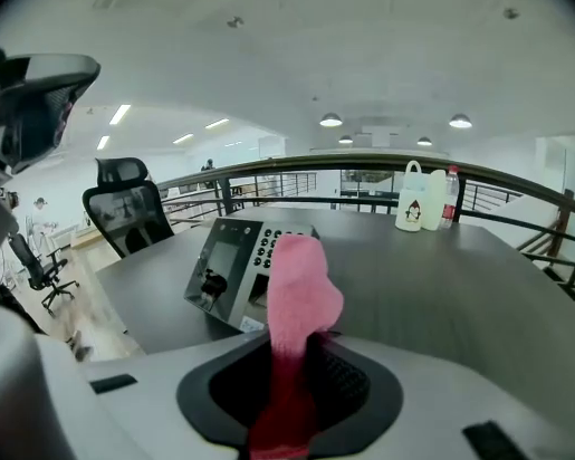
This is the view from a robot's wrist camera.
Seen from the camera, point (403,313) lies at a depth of 17.8 centimeters.
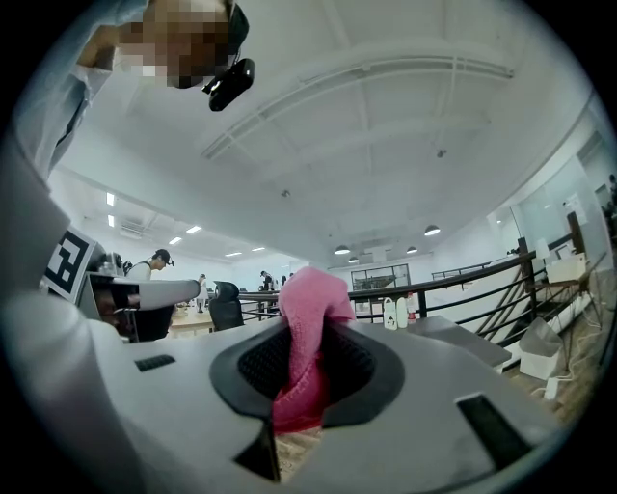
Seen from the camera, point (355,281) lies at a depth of 660.9 centimeters.
